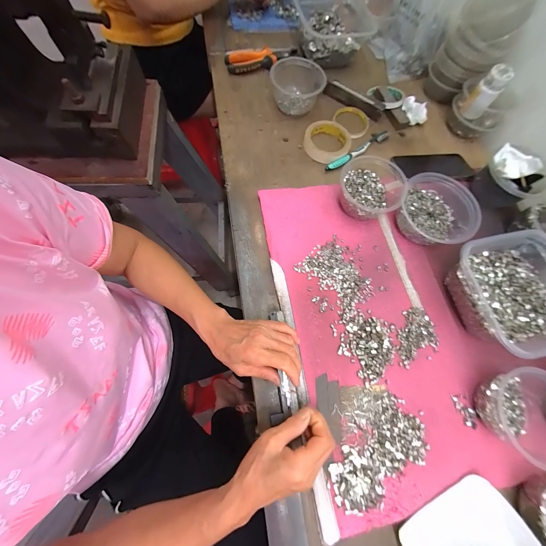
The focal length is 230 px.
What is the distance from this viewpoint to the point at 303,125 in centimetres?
51.5

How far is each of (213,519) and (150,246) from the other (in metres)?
0.36

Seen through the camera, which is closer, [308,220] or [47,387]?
[47,387]

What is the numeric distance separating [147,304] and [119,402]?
0.600ft

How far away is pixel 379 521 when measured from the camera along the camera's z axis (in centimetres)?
29.6

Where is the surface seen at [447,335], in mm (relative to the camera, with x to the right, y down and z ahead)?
(291, 104, 384)

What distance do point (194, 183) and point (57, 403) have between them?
2.840 ft

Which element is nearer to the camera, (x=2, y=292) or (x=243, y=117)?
(x=2, y=292)

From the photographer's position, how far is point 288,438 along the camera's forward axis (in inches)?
10.73

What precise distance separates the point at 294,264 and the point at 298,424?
9.09 inches

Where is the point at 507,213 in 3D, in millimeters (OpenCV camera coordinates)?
(471, -119, 461)

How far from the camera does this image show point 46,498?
21.4 cm

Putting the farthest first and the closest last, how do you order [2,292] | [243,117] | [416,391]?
[243,117]
[416,391]
[2,292]

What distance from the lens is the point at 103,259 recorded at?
29.9 centimetres

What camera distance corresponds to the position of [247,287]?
0.39m

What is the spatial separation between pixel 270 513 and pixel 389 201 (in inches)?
20.42

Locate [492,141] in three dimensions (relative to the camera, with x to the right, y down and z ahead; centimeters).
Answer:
(50.6, -30.2, 53.0)

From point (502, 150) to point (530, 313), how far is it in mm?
291

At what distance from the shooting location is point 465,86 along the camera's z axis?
50.2 centimetres

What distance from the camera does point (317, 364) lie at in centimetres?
35.3

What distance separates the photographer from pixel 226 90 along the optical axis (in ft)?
1.70

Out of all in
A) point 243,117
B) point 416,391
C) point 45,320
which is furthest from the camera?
point 243,117

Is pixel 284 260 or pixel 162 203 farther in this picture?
pixel 162 203
